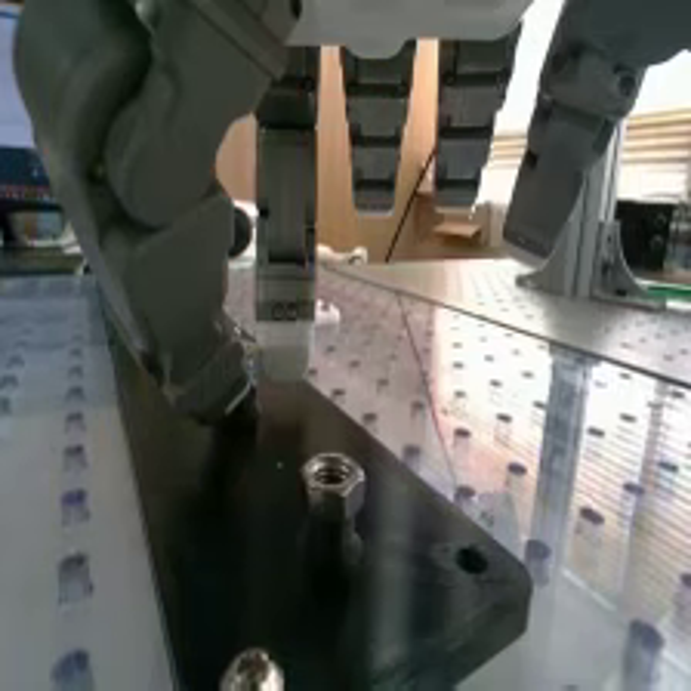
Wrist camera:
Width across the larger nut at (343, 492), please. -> 0.011 m
